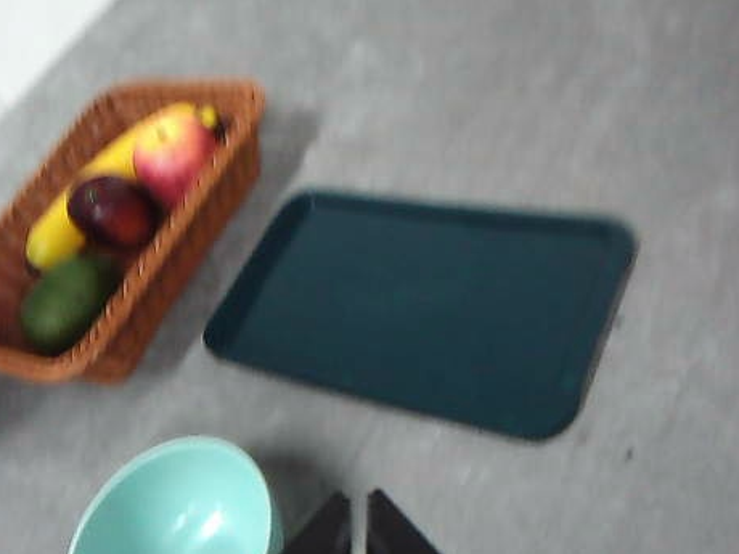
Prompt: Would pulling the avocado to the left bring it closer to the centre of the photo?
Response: no

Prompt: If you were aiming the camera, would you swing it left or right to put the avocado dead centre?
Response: left

